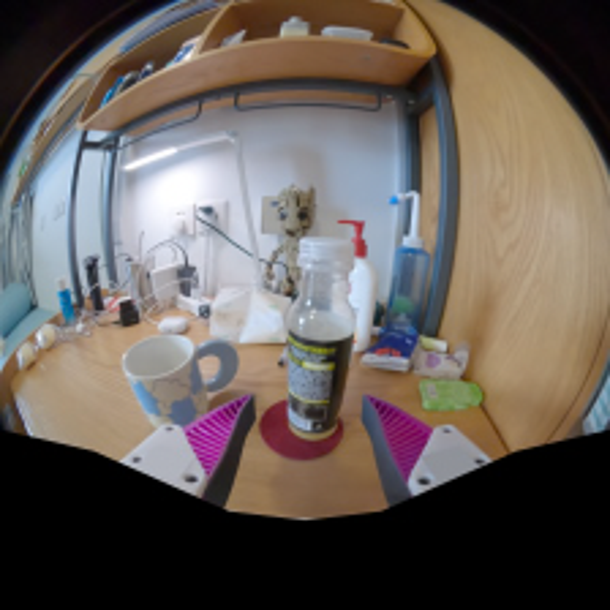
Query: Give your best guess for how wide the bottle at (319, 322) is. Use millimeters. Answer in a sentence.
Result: In reality, the bottle at (319, 322) is 46 millimeters wide.
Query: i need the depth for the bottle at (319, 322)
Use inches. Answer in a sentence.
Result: From the lens, the bottle at (319, 322) is about 6.6 inches away.
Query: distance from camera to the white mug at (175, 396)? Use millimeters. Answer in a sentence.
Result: The white mug at (175, 396) is at a depth of 182 millimeters.
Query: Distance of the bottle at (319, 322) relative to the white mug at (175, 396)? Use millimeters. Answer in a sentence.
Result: Measured in 3D, the distance from the white mug at (175, 396) to the bottle at (319, 322) is 149 millimeters.
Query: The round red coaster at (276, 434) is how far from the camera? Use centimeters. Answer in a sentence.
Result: Relative to the camera, the round red coaster at (276, 434) sits at a depth of 21.8 centimeters.
